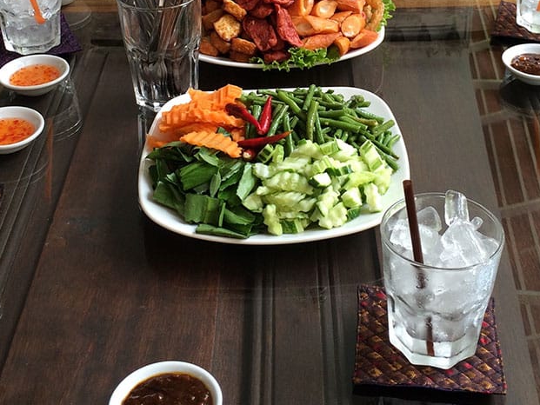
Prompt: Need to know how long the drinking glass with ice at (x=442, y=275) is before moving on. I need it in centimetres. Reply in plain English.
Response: The estimate for the length of the drinking glass with ice at (x=442, y=275) is 12.3 centimetres.

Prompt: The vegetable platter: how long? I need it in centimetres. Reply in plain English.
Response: The maximum extent of the vegetable platter is roughly 21.5 centimetres.

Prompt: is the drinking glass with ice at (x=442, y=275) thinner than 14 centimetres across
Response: Yes.

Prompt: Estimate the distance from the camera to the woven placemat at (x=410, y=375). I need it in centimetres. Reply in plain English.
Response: From the viewpoint of this photo, the woven placemat at (x=410, y=375) is 88.0 centimetres away.

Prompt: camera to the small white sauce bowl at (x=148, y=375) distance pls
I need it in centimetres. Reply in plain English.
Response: The distance from the camera to the small white sauce bowl at (x=148, y=375) comes out to 88.0 centimetres.

